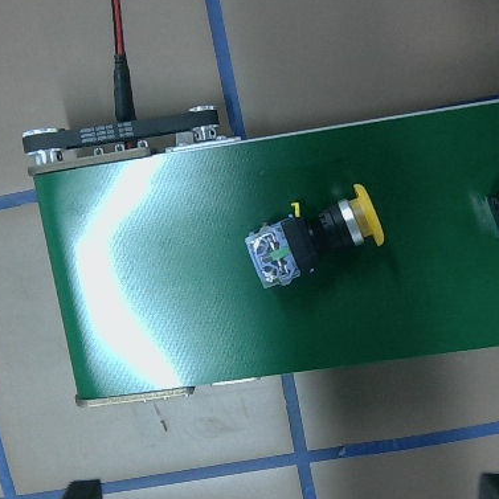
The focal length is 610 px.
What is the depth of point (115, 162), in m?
0.381
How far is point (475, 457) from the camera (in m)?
0.473
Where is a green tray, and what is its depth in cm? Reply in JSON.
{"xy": [168, 307], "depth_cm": 39.3}
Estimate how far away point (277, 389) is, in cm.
47.5
